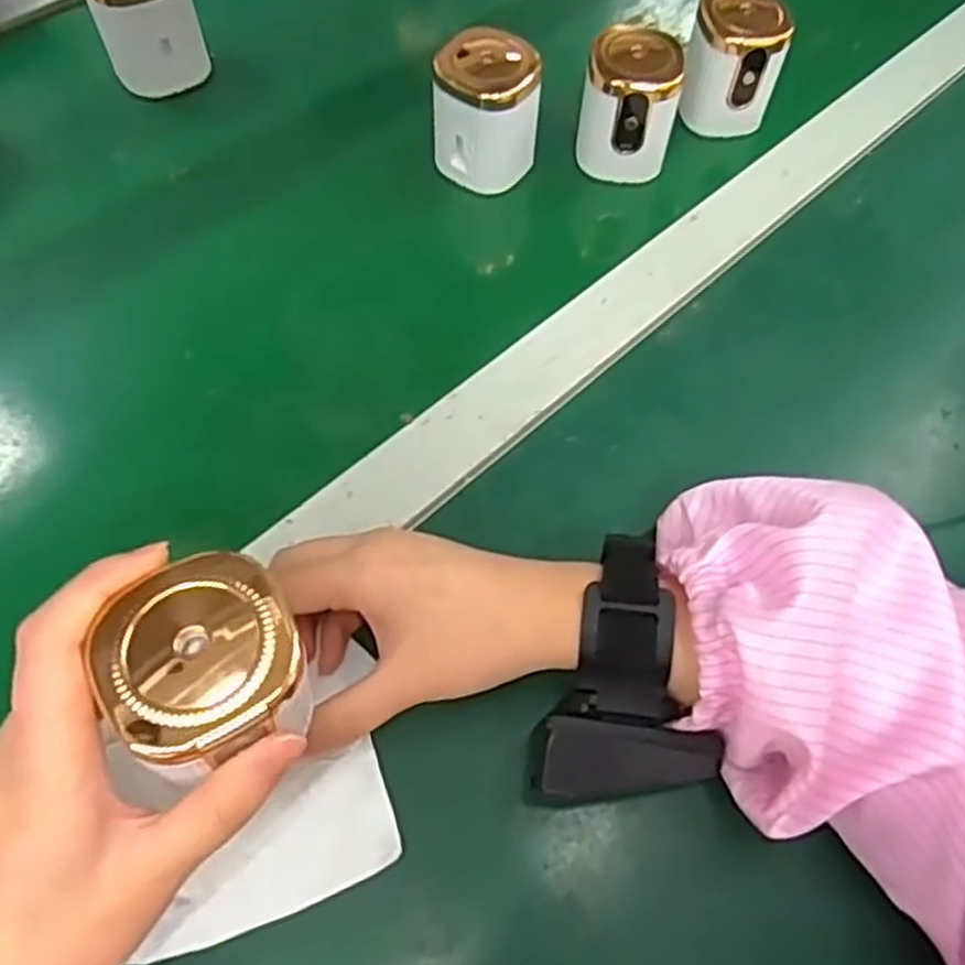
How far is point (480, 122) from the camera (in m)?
0.472
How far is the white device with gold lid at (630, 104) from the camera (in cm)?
50.2
